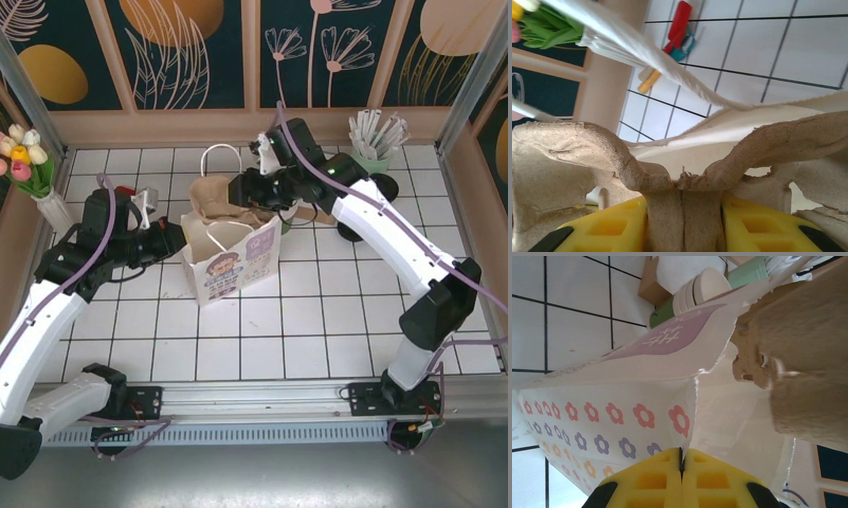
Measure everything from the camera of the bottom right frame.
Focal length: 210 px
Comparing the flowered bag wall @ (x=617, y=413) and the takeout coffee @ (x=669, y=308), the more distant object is the takeout coffee.
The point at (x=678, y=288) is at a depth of 42.4 cm.
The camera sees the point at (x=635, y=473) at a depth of 7.0 cm.
